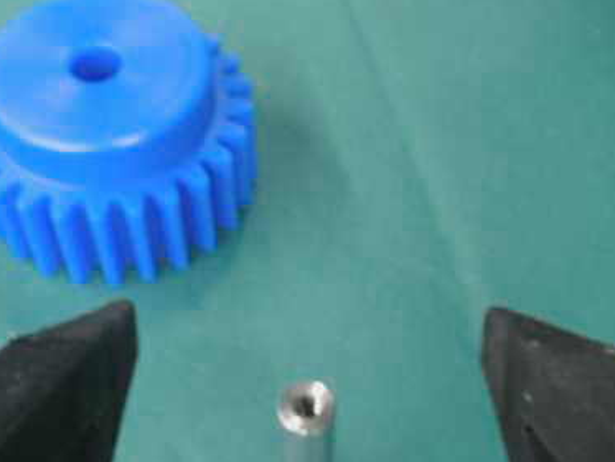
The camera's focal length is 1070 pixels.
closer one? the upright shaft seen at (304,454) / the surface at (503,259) The upright shaft seen at (304,454)
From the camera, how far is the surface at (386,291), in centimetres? About 29 centimetres
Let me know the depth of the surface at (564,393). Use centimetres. About 12 centimetres
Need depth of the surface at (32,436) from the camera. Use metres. About 0.11 metres
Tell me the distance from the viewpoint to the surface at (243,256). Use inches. About 12 inches
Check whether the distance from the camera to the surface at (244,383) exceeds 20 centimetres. Yes
